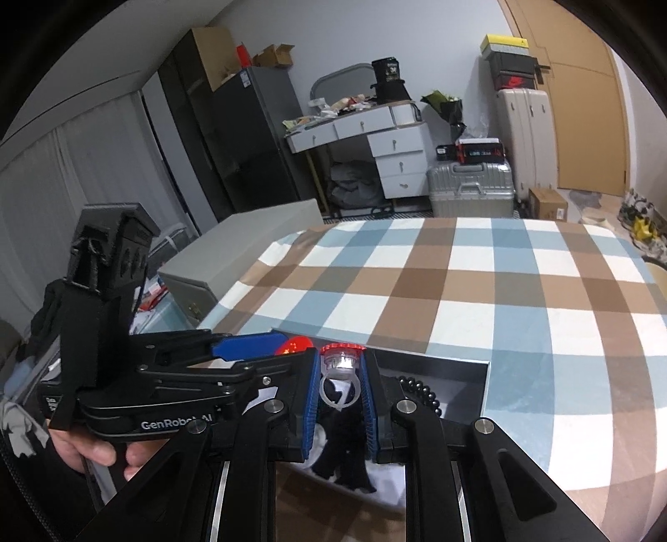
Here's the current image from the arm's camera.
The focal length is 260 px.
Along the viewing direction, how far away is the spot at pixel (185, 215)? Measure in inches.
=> ~107.5 in.
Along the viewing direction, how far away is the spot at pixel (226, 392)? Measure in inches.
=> ~4.0 in.
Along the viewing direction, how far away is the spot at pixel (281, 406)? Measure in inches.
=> ~3.0 in.
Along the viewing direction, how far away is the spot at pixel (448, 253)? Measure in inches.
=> ~13.7 in.
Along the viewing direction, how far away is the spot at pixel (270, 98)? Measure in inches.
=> ~60.1 in.
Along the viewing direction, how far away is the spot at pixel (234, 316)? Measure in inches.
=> ~15.1 in.
